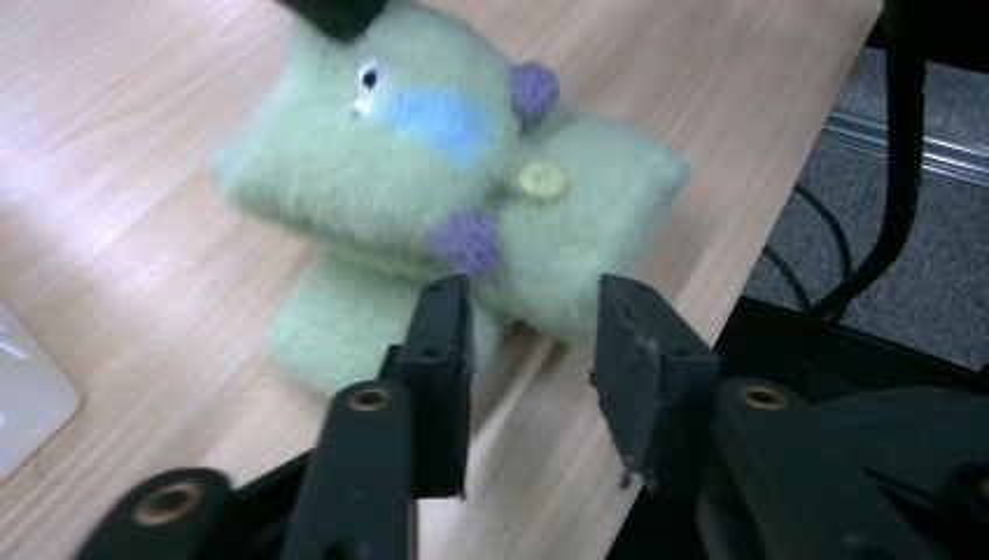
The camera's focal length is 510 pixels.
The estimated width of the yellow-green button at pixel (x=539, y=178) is 0.012 metres.
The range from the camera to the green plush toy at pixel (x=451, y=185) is 0.117 metres.
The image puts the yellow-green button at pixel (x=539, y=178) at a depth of 0.125 metres.
